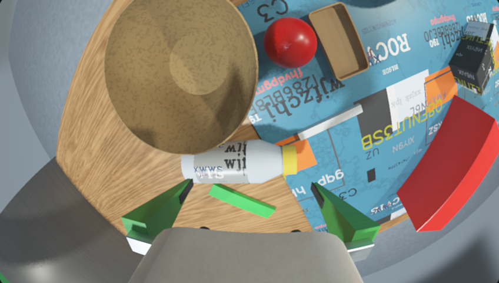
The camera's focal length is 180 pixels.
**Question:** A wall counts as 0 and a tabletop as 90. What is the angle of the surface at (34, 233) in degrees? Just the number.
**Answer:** 0

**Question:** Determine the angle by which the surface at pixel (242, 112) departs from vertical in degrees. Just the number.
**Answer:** 16

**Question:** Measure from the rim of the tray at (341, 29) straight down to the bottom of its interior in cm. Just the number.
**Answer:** 0.8

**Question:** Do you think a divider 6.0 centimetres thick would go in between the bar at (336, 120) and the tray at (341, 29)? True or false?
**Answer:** False.

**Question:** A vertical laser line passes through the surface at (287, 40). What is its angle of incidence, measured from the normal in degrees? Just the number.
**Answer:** 10

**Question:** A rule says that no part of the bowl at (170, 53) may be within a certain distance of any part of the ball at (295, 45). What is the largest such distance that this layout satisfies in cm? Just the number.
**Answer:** 1.7

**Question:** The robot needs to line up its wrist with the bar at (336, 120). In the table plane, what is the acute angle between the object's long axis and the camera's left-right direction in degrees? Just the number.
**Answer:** 32

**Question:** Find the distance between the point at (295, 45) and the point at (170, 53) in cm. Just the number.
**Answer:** 11.9

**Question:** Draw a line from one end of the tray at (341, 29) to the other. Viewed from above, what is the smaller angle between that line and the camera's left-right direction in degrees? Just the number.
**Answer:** 60

